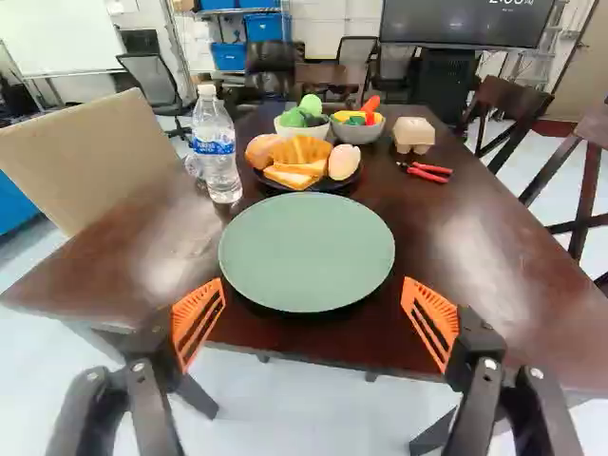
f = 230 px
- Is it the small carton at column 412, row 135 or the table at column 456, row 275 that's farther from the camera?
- The small carton.
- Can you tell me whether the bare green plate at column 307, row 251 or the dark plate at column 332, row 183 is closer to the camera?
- The bare green plate.
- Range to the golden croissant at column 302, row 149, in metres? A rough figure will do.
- 0.47 m.
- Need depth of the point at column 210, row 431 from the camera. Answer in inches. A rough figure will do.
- 28 in.
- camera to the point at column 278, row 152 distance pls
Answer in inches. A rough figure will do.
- 19 in.
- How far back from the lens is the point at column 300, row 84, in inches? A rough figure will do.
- 45 in.
